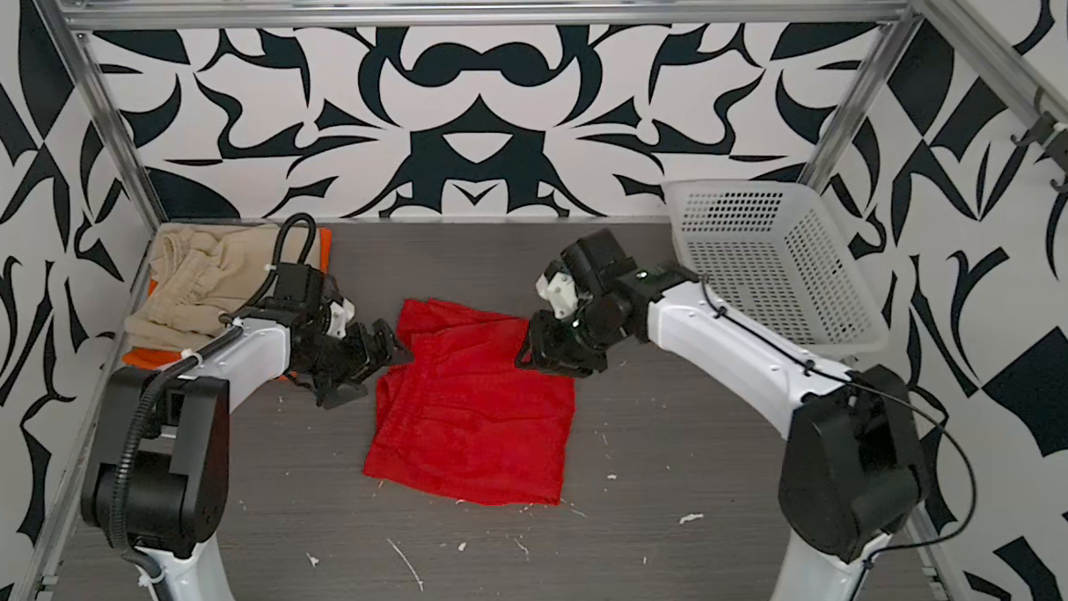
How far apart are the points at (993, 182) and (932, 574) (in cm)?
50.6
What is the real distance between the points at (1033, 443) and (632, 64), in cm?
71.3
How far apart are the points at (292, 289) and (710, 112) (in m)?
0.77
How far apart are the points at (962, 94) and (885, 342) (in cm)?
34.6
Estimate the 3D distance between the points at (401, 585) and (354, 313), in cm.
36.5
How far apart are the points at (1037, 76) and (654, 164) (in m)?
0.54
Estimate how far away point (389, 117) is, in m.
1.12
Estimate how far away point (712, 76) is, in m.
1.06
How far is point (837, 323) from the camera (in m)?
1.05
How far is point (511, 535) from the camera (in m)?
0.88
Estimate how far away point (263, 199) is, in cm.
125.9
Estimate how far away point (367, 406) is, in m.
0.98
